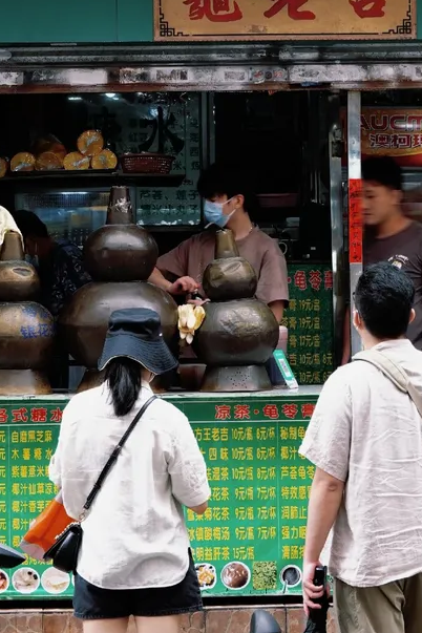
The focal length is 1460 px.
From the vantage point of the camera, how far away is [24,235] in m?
8.64

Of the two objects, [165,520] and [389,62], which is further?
[389,62]

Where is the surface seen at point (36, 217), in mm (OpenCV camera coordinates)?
(-1047, -591, 8739)

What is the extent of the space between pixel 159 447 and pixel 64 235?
4.12 meters

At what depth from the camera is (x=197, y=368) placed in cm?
772

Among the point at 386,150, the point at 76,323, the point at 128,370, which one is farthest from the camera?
the point at 386,150

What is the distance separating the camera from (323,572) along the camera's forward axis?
558 centimetres

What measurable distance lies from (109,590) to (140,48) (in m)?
3.08

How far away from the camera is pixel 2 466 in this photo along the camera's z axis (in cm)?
719

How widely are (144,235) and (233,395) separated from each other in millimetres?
913

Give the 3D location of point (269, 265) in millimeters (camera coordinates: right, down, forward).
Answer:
(322, -284, 8074)

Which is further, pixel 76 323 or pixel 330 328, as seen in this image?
pixel 330 328

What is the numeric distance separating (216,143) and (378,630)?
185 inches

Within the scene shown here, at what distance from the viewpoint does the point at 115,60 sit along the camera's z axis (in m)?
7.52

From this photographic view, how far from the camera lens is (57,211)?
949 centimetres

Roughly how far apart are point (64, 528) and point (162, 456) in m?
1.12

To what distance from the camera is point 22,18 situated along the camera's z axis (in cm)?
735

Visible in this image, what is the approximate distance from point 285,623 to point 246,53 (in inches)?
113

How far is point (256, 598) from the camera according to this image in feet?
23.8

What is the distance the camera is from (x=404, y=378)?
558 cm

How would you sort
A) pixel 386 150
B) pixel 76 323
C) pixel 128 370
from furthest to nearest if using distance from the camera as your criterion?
pixel 386 150, pixel 76 323, pixel 128 370

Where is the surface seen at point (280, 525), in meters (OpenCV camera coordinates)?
(0.34, 1.02, 7.26)
